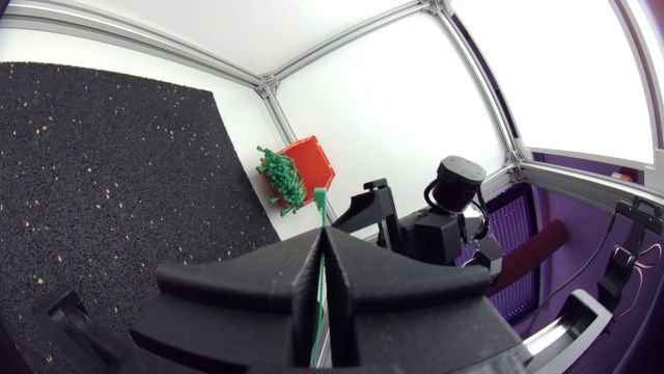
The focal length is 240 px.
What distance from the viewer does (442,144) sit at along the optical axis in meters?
0.762

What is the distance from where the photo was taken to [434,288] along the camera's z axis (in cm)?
3.7

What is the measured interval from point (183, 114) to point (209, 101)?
11.0 centimetres

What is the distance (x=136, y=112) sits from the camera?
0.262 meters

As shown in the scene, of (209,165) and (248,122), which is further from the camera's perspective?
(248,122)

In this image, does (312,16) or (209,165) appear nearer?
(209,165)

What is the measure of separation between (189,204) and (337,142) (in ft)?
2.002

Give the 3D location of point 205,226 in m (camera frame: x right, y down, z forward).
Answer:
(-0.175, 0.087, 0.316)

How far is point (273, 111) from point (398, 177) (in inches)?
20.33

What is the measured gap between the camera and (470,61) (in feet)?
2.204

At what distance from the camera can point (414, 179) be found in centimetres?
79.8

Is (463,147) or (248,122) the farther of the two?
(463,147)

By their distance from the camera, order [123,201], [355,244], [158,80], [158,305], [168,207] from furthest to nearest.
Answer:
[158,80], [168,207], [123,201], [355,244], [158,305]

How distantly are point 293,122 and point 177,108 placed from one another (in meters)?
0.534

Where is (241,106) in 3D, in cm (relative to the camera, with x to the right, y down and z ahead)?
(-23.8, -18.5, 64.7)

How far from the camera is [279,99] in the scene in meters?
0.866

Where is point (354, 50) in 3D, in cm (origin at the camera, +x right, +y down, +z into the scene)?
(11.8, -43.6, 78.1)

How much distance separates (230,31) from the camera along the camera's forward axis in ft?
1.616

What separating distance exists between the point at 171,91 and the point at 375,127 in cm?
64.7

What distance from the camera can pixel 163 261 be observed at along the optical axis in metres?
0.219

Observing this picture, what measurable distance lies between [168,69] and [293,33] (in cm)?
40.7

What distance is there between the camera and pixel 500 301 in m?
2.120

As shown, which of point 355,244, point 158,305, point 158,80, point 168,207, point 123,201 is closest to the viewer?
point 158,305
